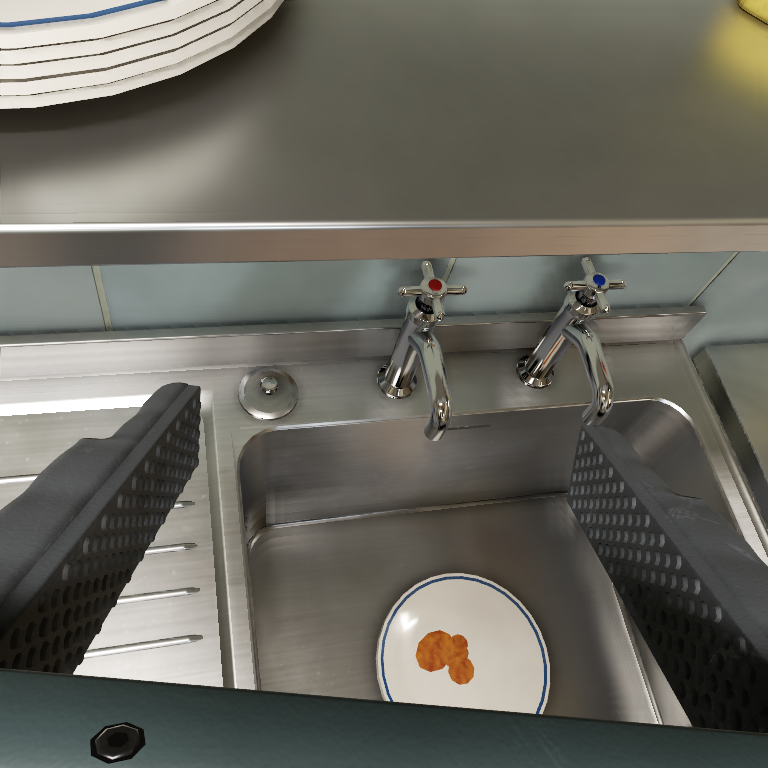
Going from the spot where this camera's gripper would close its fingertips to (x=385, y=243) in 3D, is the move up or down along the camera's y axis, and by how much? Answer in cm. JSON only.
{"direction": "up", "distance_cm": 6.6}

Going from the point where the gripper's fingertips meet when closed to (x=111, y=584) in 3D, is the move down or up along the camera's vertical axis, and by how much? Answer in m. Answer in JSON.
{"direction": "down", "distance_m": 0.021}

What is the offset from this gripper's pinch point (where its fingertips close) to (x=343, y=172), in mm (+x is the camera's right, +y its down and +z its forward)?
(-15, -91, 46)

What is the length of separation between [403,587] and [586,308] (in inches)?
19.16

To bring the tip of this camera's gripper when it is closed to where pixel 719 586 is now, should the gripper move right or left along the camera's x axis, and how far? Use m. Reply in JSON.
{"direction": "right", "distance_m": 0.057}

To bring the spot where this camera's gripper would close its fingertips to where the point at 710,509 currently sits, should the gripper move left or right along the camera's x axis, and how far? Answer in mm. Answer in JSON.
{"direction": "right", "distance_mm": 69}

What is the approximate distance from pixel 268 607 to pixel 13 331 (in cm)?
48.4

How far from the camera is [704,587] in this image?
128mm

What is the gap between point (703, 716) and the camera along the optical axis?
0.407 feet

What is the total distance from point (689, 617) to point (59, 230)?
0.20m

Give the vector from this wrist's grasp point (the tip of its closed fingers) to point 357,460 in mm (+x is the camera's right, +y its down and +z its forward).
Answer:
(-35, 79, 712)

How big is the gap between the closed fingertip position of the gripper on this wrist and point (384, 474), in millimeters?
771

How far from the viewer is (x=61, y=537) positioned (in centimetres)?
11.9

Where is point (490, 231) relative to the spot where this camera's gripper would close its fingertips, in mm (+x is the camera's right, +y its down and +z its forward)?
(36, -71, 51)

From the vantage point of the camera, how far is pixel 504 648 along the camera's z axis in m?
1.01

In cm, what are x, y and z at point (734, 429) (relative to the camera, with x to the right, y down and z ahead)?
(48.0, 6.2, 100.1)

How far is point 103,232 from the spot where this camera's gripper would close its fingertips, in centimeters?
11.0

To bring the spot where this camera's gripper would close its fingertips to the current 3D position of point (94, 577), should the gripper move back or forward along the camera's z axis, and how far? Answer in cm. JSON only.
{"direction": "back", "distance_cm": 7.9}

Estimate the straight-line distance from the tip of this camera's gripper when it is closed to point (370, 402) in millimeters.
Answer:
642

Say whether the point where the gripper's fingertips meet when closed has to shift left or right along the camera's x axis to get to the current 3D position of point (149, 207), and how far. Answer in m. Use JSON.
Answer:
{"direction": "left", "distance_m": 0.075}
